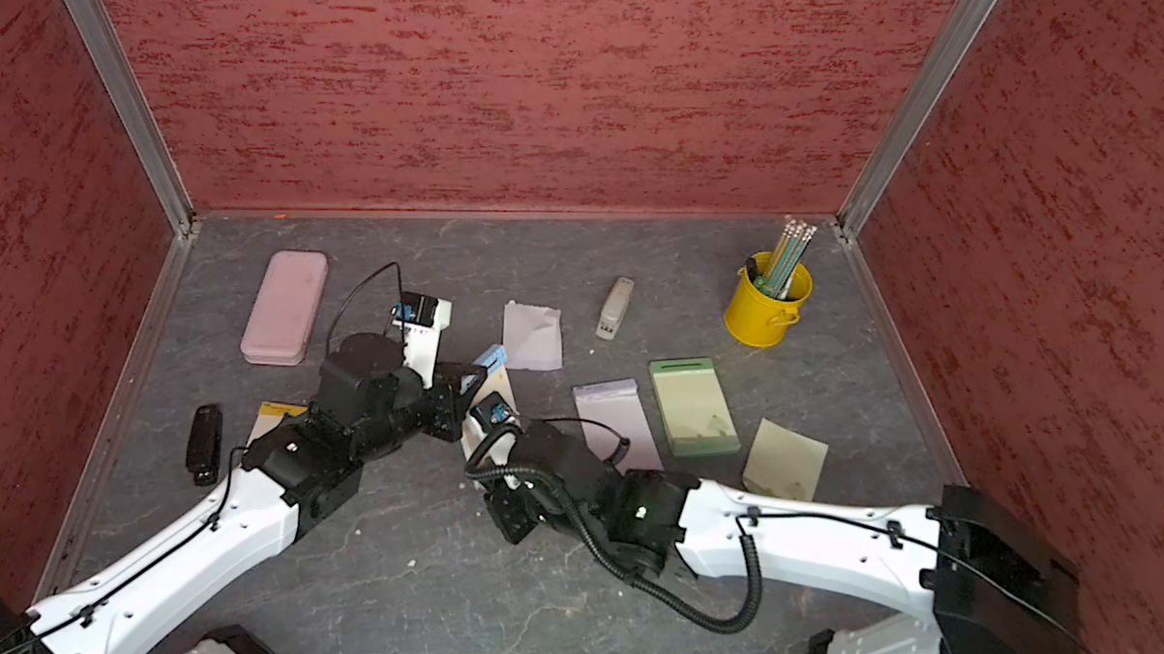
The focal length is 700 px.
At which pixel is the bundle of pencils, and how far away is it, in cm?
(793, 237), 97.9 cm
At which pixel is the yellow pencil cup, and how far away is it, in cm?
(756, 318), 101.8 cm
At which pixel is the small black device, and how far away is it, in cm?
(208, 425), 94.1 cm
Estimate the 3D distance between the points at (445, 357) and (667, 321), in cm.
35.3
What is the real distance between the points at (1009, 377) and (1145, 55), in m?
0.401
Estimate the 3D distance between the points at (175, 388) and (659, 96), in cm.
84.6
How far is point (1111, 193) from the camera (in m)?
0.758
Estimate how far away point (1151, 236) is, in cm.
71.1
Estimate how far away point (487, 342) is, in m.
1.070
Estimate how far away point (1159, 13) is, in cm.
70.3
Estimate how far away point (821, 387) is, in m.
1.027
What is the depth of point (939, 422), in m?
1.044
